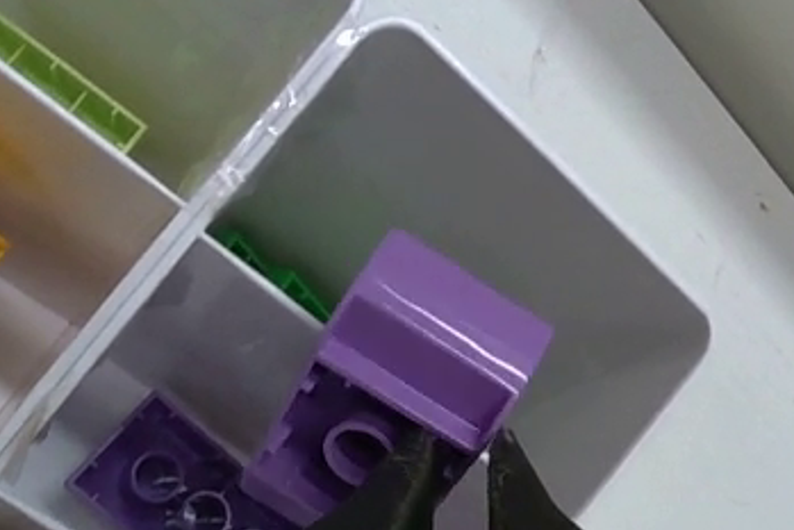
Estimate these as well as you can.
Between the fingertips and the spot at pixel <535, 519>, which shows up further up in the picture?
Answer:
The fingertips are further up in the picture.
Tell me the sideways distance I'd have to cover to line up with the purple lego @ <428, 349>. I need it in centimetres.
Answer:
Centering the tool tip on the purple lego @ <428, 349> calls for a sideways translation of 0.4 cm left.
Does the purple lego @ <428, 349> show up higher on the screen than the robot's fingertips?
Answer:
Yes.
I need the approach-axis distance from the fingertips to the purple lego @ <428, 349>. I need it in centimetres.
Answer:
The forward offset of the purple lego @ <428, 349> from the gripper's fingertips along the approach axis is 0.7 cm.
